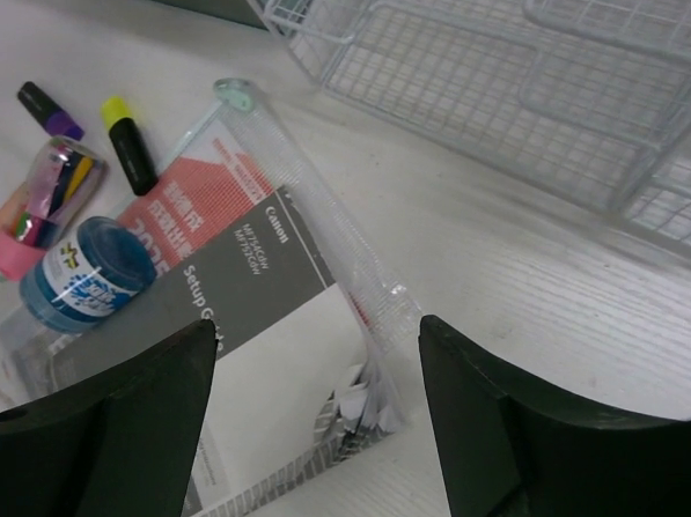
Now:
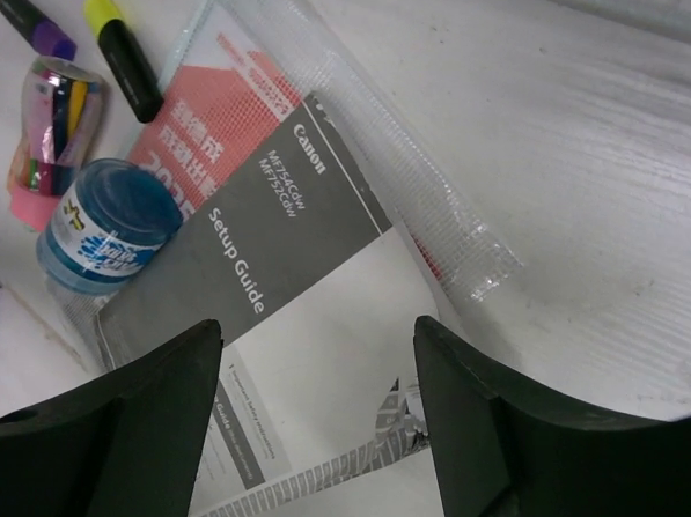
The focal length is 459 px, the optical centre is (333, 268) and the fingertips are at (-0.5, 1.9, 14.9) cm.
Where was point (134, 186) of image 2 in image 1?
[122, 241]
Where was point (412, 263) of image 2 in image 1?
[349, 311]
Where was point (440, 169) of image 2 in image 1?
[371, 246]
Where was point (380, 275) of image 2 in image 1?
[322, 321]
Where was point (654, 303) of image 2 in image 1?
[514, 344]
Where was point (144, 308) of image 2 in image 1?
[105, 350]
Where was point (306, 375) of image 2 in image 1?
[253, 404]
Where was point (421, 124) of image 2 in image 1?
[360, 215]
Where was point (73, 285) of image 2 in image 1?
[47, 319]
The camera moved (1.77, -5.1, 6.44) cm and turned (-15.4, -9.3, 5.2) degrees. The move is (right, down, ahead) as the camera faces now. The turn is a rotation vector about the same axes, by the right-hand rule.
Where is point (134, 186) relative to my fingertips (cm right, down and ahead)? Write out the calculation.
Same point in image 1: (122, 241)
Lens distortion: small
Without the rotation = (122, 241) rotated by (15.4, 9.3, -5.2) degrees = (192, 134)
Shift in x = 192 - 134 = 58 px
Pixels from centre = 192 - 333 = -141 px
Depth = (focal length * move right - pixels from centre * move ahead) / shift = (459 * 1.77 - (-141) * 6.44) / 58 = (812.43 - (-908.04)) / 58 = 1720.47 / 58 = 29.7 cm
Right of the camera = (x - centre x) * depth / focal length = (134 - 333) * 29.7 / 459 = -12.9 cm
Down from the camera = (y - centre y) * depth / focal length = (186 - 268) * 29.7 / 459 = -5.3 cm
From the fingertips = (right, down, depth) - fingertips = (-12.9, -5.3, 29.7) - (-0.5, 1.9, 14.9) = (-12.4, -7.2, 14.8) cm
Would the fingertips close on that exact spot? no
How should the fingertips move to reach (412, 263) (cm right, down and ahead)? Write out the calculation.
Same point in image 1: (349, 311)
Lens distortion: small
Without the rotation = (349, 311) rotated by (15.4, 9.3, -5.2) degrees = (424, 181)
Shift in y = 181 - 263 = -82 px
Pixels from centre = 181 - 268 = -87 px
Depth = (focal length * move down - pixels from centre * move ahead) / shift = (459 * (-5.1) - (-87) * 6.44) / (-82) = (-2340.9 - (-560.28)) / (-82) = -1780.62 / (-82) = 21.7 cm
Right of the camera = (x - centre x) * depth / focal length = (412 - 333) * 21.7 / 459 = 3.7 cm
Down from the camera = (y - centre y) * depth / focal length = (263 - 268) * 21.7 / 459 = -0.2 cm
From the fingertips = (right, down, depth) - fingertips = (3.7, -0.2, 21.7) - (-0.5, 1.9, 14.9) = (4.2, -2.1, 6.8) cm
Would the fingertips close on that exact spot? no
